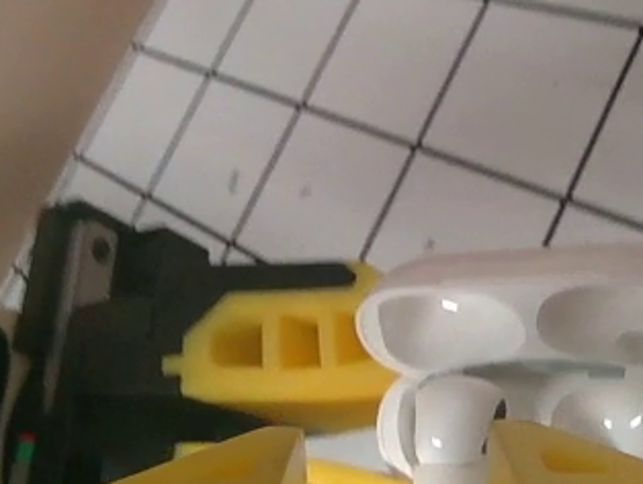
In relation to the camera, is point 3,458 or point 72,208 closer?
point 3,458

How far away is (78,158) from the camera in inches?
25.91

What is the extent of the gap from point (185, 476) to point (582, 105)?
0.373 metres

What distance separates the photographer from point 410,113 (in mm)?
474

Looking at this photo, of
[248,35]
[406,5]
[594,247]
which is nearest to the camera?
[594,247]

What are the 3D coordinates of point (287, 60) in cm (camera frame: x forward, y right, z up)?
(55.0, -2.3, 12.5)

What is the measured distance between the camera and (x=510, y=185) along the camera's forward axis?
1.379 ft

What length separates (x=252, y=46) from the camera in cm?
57.5

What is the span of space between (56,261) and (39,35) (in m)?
0.562

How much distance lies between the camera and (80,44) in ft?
2.319

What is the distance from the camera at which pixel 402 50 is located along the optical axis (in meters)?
0.491

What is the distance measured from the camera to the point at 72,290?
17.7cm

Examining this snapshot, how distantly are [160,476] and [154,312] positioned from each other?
83mm

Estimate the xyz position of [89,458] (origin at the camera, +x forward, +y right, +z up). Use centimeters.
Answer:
(16.1, -4.4, -4.1)

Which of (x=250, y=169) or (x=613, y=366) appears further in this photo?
(x=250, y=169)

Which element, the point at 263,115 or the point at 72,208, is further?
the point at 263,115

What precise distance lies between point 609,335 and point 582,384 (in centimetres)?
1.1

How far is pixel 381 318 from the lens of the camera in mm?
139

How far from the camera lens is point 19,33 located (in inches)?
26.42

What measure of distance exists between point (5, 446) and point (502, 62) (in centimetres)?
35.4

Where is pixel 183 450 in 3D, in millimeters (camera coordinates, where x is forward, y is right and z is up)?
(162, -26, -40)

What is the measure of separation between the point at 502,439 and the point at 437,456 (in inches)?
1.96

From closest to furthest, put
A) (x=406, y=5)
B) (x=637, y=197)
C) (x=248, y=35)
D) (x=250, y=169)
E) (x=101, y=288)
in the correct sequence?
(x=101, y=288) → (x=637, y=197) → (x=406, y=5) → (x=250, y=169) → (x=248, y=35)
